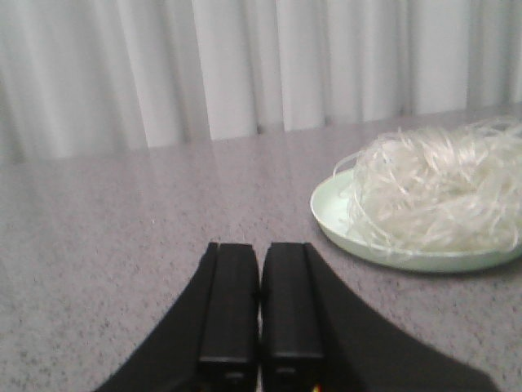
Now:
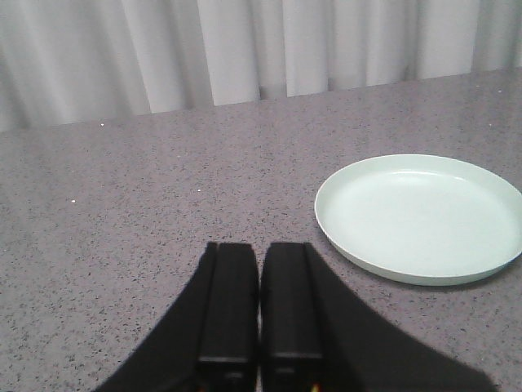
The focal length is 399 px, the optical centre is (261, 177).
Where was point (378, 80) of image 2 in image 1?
[373, 116]
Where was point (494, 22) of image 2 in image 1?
[485, 60]
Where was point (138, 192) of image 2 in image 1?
[125, 207]
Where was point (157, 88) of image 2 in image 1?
[156, 123]
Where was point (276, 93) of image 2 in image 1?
[273, 130]
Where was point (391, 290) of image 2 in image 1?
[392, 279]
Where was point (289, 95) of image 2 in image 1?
[286, 129]
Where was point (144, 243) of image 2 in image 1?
[125, 248]
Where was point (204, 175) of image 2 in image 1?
[195, 191]
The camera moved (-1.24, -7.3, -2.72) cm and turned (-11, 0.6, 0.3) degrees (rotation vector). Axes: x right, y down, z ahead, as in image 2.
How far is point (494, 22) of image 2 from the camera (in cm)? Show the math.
Same point in image 1: (485, 60)
Lens distortion: small
Without the rotation = (485, 60) rotated by (11, -0.6, -0.3) degrees = (496, -30)
Parallax in y = -30 − 22 = -52 px
Pixels from centre = -30 − 177 = -207 px
Depth = (focal length × move down − pixels from centre × move ahead) / parallax = (399 × (-7.3) − (-207) × (-2.72)) / (-52) = (-2912.7 − 563.04) / (-52) = -3475.74 / (-52) = 66.8 cm
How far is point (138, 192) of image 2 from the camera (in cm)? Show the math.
Same point in image 1: (125, 207)
Lens distortion: small
Without the rotation = (125, 207) rotated by (11, -0.6, -0.3) degrees = (120, 131)
Parallax in y = 131 − 192 = -61 px
Pixels from centre = 131 − 177 = -46 px
Depth = (focal length × move down − pixels from centre × move ahead) / parallax = (399 × (-7.3) − (-46) × (-2.72)) / (-61) = (-2912.7 − 125.12) / (-61) = -3037.82 / (-61) = 49.8 cm
